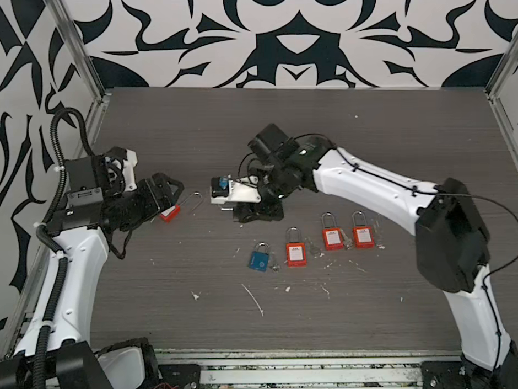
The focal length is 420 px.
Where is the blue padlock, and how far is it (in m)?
(259, 260), 0.898 m
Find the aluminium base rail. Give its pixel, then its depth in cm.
(229, 384), 76.6 cm
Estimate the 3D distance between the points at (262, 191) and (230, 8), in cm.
53.7
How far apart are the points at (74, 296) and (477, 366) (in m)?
0.598
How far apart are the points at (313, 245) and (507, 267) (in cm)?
45.8
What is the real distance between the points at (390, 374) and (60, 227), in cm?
63.2
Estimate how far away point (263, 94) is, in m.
1.296
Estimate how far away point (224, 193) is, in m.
0.751
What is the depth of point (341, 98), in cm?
127.4
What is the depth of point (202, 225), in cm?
97.1
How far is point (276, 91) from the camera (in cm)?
127.0
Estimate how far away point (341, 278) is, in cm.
88.8
